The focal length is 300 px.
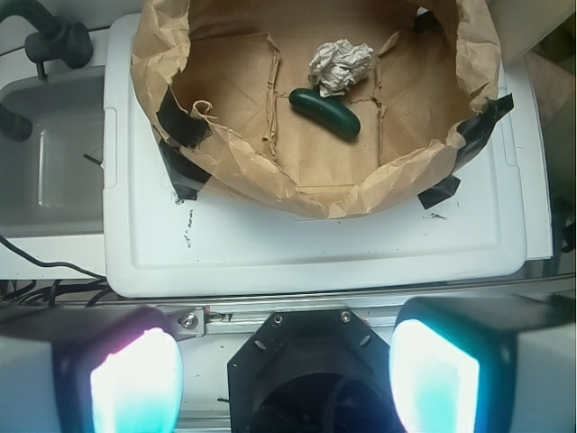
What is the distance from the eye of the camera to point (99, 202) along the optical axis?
311mm

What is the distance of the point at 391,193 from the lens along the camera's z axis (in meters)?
0.17

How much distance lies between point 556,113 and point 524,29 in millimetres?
105

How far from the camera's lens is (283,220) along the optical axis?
0.924 feet

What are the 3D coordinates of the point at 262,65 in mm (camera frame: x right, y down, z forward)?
(-11, -154, 289)

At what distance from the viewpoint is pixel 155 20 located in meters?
0.18

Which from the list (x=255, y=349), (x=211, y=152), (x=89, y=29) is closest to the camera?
(x=211, y=152)

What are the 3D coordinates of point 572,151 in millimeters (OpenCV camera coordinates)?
(313, -73, 276)

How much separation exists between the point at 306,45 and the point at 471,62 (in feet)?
0.52

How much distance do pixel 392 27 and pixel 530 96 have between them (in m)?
0.16

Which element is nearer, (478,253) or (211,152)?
(211,152)

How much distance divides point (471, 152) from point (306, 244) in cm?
15.1

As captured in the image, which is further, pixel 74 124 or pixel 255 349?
pixel 74 124

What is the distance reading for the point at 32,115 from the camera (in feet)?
1.07

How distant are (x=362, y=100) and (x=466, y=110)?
0.363 feet

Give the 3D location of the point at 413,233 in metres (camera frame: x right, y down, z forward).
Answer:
(0.131, 0.011, 0.277)

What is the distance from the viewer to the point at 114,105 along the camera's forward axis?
0.973ft

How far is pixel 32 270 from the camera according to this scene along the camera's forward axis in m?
0.31

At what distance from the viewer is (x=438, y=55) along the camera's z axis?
26.8 centimetres

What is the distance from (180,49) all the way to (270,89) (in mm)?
118

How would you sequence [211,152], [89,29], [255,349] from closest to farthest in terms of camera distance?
[211,152] < [255,349] < [89,29]

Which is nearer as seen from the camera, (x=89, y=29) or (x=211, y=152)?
(x=211, y=152)

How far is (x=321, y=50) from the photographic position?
252 mm
